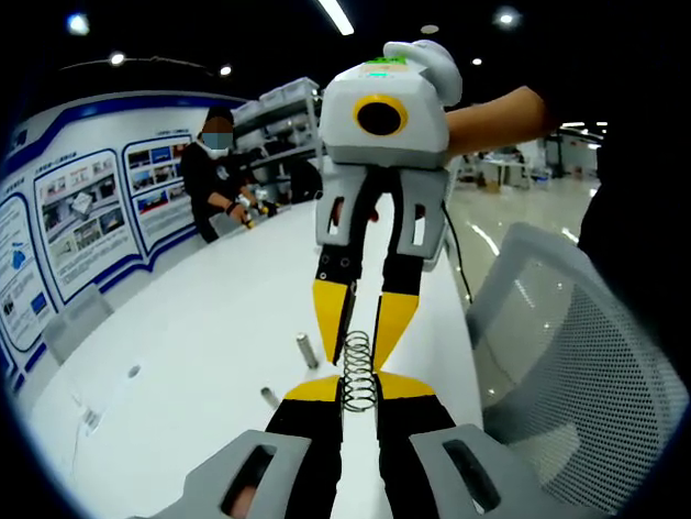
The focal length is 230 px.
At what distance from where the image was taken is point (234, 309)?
0.469 meters

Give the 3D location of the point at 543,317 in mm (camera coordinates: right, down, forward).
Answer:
(220, 62, 183)

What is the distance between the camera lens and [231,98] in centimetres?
246.5

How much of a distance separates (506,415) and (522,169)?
18.055ft

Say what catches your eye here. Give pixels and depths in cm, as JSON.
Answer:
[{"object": "person", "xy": [218, 174], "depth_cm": 128.4}]

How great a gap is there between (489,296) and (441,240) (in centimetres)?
23.1

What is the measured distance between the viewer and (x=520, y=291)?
0.230m

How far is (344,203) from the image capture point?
14.3 centimetres

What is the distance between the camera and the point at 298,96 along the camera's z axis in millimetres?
1846

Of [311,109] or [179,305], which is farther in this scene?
[311,109]

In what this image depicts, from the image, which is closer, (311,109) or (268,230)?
(268,230)

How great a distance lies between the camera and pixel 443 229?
0.420ft

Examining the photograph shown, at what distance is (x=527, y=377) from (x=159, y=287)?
110.1 centimetres

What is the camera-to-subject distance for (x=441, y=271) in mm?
458

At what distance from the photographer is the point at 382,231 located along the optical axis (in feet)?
2.476

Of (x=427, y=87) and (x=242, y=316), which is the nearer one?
(x=427, y=87)

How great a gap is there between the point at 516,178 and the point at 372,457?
18.047 feet

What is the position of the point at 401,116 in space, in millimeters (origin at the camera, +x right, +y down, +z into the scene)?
(27, -72, 98)
